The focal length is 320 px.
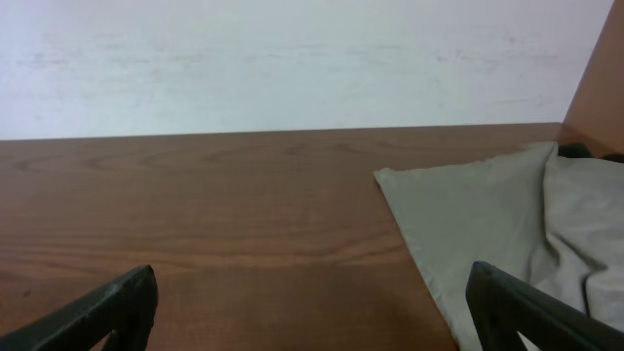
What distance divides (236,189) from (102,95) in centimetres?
33.9

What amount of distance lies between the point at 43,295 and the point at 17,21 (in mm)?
467

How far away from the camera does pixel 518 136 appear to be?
23.01 inches

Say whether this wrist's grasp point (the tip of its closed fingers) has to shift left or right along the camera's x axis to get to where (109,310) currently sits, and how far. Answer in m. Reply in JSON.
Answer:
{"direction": "left", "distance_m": 0.047}

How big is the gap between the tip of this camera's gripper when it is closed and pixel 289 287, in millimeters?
220

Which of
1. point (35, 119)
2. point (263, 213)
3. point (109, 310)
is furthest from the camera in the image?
point (35, 119)

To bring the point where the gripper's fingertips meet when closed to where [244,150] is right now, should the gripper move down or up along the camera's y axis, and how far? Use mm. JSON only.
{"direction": "up", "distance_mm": 75}

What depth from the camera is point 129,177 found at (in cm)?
47.5

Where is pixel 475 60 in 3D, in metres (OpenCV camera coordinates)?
(0.301, -0.205, 0.569)

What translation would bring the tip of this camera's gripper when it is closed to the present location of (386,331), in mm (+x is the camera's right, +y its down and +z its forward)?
(64, 95, 166)

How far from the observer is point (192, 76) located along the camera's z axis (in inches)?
21.96

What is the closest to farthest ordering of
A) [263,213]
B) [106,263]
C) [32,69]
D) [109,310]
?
[109,310], [106,263], [263,213], [32,69]

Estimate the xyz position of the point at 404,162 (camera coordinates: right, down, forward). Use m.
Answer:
(0.152, -0.019, 0.505)

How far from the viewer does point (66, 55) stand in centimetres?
53.0

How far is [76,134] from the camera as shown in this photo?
60.2 centimetres

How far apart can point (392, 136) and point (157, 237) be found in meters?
0.423

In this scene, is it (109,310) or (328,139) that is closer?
(109,310)

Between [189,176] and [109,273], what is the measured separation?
18.7 centimetres

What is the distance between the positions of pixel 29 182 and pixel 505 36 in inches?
31.80

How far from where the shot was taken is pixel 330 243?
1.148 ft

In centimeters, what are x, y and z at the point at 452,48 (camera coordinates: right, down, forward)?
(25.4, -22.3, 55.6)

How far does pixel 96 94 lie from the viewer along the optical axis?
0.565 metres

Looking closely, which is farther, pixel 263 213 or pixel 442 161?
pixel 442 161

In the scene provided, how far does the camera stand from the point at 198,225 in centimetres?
37.9

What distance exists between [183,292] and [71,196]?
26.6cm

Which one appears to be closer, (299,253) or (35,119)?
(299,253)

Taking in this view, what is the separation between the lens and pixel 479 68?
576mm
